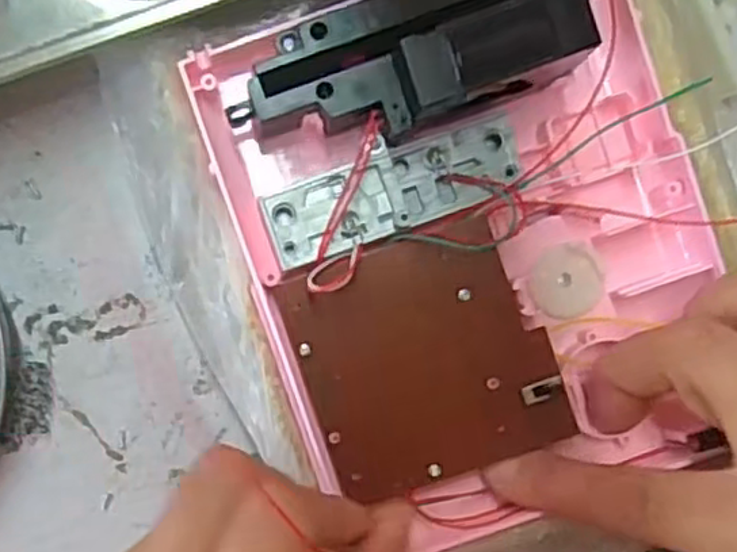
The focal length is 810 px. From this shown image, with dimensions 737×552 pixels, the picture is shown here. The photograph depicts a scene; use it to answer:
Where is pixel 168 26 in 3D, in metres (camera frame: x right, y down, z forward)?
(-0.060, -0.073, 0.245)

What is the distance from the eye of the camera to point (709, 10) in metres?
0.278

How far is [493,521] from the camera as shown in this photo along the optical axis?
0.246m

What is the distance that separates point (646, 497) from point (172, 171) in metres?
0.163

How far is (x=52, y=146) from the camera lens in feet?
0.897

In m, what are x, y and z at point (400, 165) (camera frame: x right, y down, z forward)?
(0.009, -0.032, 0.249)

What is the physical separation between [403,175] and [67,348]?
0.421 feet

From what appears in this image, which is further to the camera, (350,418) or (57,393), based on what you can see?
(57,393)

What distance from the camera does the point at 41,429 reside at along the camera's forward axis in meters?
0.268

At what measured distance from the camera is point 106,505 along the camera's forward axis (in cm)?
27.0

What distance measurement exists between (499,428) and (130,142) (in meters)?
0.141

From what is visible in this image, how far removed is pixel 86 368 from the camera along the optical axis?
27.2 cm

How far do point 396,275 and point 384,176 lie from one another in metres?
0.029

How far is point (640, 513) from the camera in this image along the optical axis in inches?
8.67

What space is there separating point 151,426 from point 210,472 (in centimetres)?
7.7

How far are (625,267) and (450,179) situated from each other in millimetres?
63

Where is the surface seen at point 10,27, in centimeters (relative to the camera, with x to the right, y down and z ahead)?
(-10.5, -7.2, 23.6)

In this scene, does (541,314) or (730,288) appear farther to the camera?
(541,314)

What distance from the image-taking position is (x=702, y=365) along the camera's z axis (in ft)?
0.721

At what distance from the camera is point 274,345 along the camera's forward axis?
24.2 centimetres
